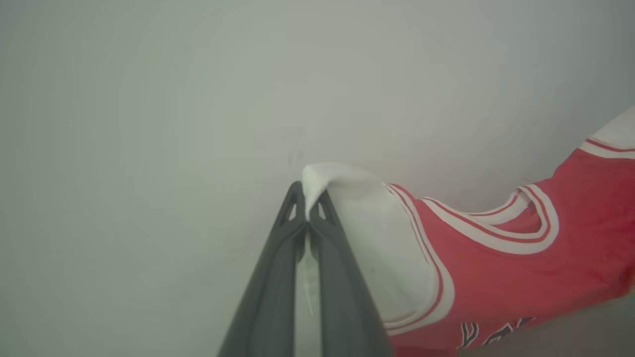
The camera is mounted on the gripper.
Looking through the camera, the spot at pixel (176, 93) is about 0.246 metres away.
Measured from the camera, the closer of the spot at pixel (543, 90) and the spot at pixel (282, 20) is the spot at pixel (282, 20).
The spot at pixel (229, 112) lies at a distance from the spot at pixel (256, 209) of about 0.124 metres.
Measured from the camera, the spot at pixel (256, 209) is 0.309 metres away.
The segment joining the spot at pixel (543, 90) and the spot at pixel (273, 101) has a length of 0.367 metres.
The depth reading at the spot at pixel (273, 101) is 0.264 metres.
